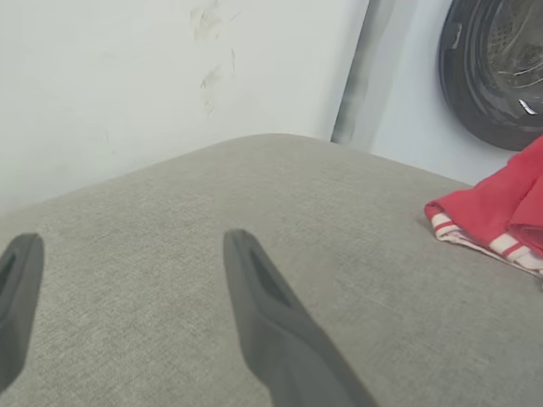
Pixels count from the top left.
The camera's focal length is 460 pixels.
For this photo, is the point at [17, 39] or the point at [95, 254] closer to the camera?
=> point at [95, 254]
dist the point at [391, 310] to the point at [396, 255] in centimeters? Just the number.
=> 6.5
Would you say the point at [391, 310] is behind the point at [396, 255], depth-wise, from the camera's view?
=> nope
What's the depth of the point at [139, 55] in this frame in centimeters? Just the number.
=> 57.5
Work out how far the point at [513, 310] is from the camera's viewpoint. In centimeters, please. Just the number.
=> 30.1
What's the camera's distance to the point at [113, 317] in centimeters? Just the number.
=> 21.6
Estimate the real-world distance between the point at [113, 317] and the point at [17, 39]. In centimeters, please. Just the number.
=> 35.7
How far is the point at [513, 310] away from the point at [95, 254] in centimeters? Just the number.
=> 24.7
